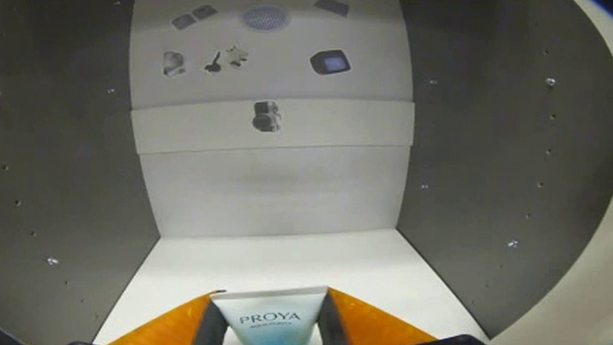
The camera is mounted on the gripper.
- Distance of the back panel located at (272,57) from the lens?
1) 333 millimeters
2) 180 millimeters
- 1)
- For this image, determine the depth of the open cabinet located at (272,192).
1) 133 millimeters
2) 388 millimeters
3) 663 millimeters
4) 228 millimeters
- 2)
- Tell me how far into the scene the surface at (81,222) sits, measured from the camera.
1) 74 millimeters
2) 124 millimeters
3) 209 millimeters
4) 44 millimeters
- 3)
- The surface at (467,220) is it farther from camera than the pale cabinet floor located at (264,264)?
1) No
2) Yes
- 1)
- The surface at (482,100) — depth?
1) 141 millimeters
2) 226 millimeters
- 2)
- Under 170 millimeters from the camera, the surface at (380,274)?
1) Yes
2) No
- 2)
